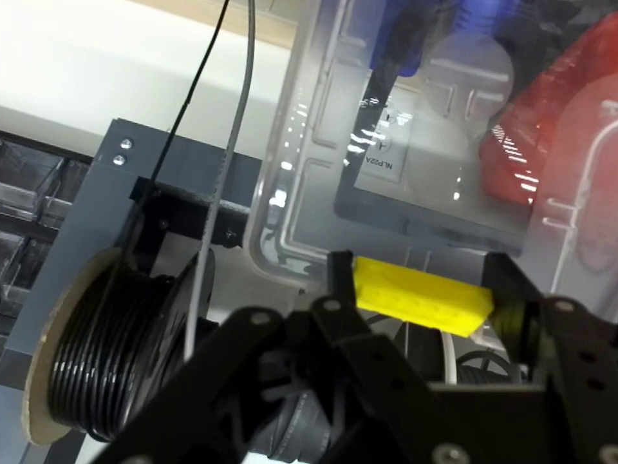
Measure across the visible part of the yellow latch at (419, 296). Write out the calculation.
True size ≈ 1.8 cm
Opposite edges: (413, 323), (426, 273)
Size in pixels = √((426 - 413)² + (323 - 273)²) = 52 px
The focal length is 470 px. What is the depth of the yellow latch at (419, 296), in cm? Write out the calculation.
Depth = focal length × true size / size in pixels = 470 × 1.8 / 52 = 16.3 cm
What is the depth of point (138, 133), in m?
0.339
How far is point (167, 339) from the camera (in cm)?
27.1
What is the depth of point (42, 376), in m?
0.261
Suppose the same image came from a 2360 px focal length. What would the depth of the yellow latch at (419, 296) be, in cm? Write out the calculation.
Depth = focal length × true size / size in pixels = 2360 × 1.8 / 52 = 81.7 cm
